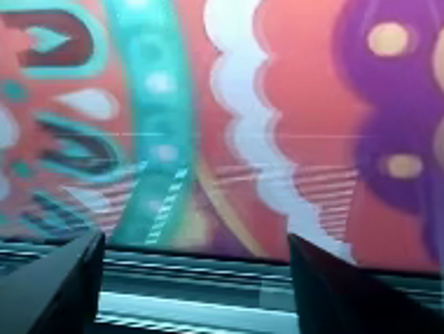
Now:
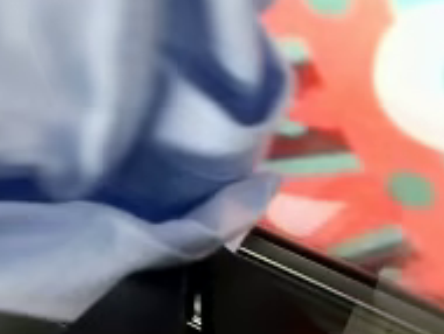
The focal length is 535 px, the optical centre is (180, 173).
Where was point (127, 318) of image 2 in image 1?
on the gripper
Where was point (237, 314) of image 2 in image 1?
on the gripper
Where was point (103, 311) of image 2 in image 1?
on the gripper
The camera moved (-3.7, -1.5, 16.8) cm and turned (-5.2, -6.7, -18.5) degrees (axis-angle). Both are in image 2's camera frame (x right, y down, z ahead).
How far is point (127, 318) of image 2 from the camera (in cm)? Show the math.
In image 1: it moves with the camera, so can't triangulate
Depth: about 10.3 cm
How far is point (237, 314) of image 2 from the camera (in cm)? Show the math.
In image 1: it moves with the camera, so can't triangulate
Depth: about 11.2 cm
